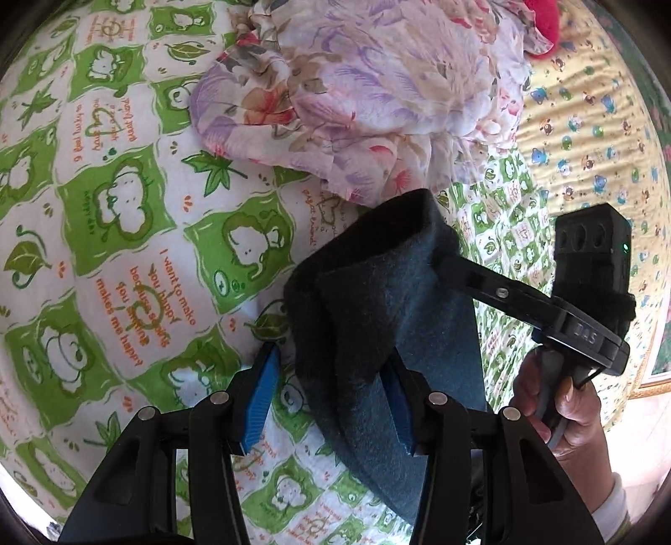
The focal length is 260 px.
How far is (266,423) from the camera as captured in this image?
10.6 centimetres

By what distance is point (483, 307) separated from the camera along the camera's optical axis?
264 mm

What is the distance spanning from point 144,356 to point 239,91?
127mm

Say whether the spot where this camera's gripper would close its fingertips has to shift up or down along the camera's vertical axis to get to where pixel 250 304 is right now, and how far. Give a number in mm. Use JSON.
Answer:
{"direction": "up", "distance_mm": 25}

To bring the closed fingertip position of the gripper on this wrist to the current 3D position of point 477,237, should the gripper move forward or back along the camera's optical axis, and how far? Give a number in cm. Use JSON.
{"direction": "forward", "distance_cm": 13.9}

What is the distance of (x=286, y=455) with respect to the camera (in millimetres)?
109

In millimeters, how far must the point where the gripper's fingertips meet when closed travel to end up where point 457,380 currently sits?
95

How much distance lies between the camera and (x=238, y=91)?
98 millimetres

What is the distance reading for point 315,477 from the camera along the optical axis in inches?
4.57

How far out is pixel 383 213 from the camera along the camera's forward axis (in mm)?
133

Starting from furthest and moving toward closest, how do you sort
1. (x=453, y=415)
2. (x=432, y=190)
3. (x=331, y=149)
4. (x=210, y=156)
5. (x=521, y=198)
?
(x=521, y=198), (x=432, y=190), (x=331, y=149), (x=210, y=156), (x=453, y=415)

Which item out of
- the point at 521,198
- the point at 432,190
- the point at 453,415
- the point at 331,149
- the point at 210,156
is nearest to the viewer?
the point at 453,415

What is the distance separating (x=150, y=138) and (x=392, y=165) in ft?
0.431

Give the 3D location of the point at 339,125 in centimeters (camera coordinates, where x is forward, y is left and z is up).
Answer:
(12.2, -0.5, 8.4)

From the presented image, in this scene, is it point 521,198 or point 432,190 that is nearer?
point 432,190

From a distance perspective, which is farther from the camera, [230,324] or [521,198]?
[521,198]

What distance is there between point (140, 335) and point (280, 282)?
65mm

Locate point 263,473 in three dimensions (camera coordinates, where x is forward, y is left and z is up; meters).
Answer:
(0.099, 0.033, -0.095)

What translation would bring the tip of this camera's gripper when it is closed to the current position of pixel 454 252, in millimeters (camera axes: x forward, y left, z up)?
(6, -72, 52)

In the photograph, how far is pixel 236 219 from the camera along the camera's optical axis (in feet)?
0.330

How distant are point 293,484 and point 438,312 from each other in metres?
0.127

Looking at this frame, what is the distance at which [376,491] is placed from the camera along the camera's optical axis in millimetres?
130

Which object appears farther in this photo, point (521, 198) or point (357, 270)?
point (521, 198)

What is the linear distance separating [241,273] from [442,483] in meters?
0.100

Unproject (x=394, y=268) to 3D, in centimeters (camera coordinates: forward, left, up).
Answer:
(10.5, -2.7, 0.5)

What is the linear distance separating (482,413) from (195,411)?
0.093 m

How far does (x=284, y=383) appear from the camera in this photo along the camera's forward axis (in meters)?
0.115
